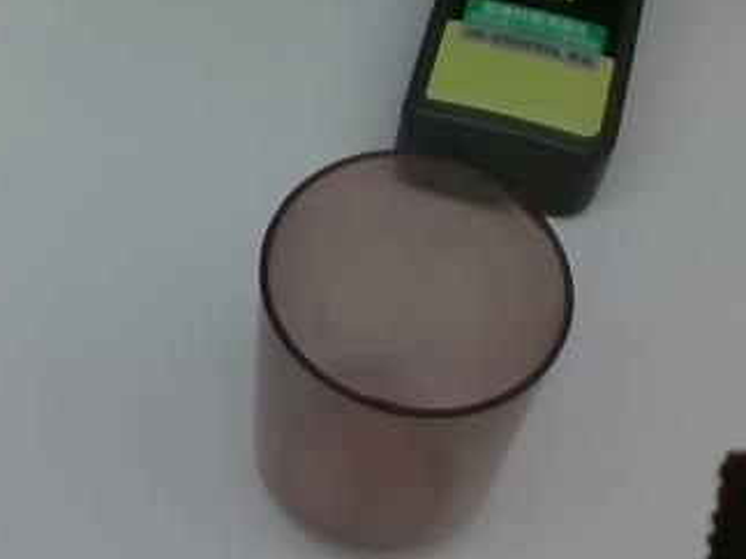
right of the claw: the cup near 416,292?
Yes
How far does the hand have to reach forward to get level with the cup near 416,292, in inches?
8.6 inches
